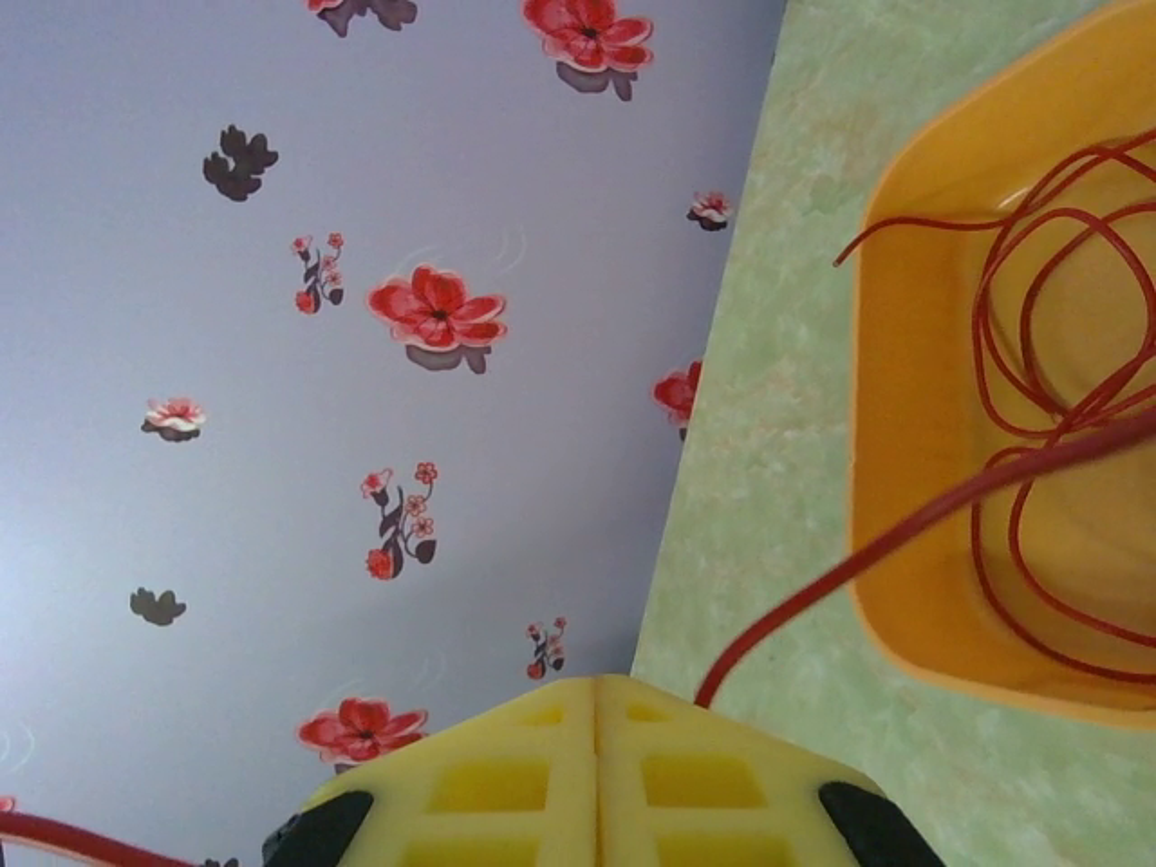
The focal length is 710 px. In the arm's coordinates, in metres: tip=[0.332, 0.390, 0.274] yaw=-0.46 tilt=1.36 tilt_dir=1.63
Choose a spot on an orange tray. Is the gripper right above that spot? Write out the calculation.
Orange tray: at (885, 454)
Spot straight below the gripper: right of the picture
Gap right in the picture: about -0.116 m
Gap up in the picture: about 0.150 m
Picture right, in the arm's axes = (cos(yaw), sin(yaw)) = (cos(-0.46), sin(-0.46)) = (0.896, -0.444)
Picture up, in the arm's axes = (-sin(yaw), cos(yaw)) = (0.444, 0.896)
Move = gap right * picture right + gap up * picture up = -0.116 * (0.896, -0.444) + 0.150 * (0.444, 0.896) = (-0.037, 0.186) m
Target = tip + move = (0.332, 0.390) + (-0.037, 0.186) = (0.295, 0.576) m
Length of the move = sqrt((-0.037)^2 + 0.186^2) = 0.190 m
Lined up (within 0.02 m)? 0.190 >= 0.02, so no
